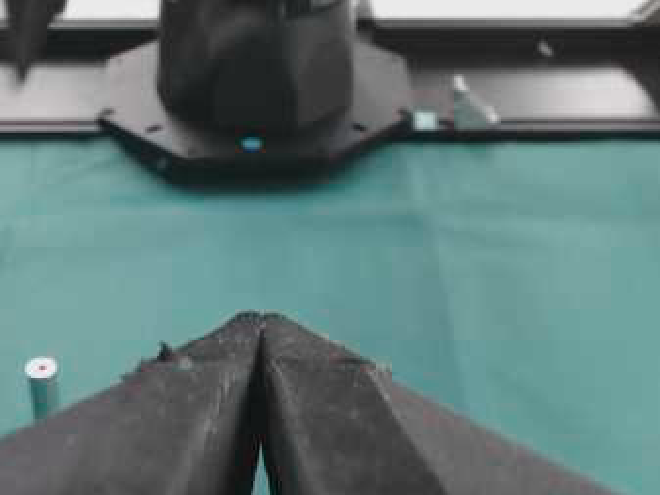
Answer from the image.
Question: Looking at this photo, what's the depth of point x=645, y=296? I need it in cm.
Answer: Depth: 63.8 cm.

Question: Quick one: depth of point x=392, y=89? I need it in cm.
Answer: 77.9 cm from the camera.

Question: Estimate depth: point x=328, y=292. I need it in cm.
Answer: Estimated at 63.1 cm.

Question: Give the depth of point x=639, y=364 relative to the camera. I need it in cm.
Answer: 59.4 cm.

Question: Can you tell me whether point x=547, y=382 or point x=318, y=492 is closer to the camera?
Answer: Pretty sure it's point x=318, y=492.

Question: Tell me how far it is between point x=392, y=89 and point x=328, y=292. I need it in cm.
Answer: 19.5 cm or so.

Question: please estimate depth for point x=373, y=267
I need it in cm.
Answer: I'd say 65.1 cm.

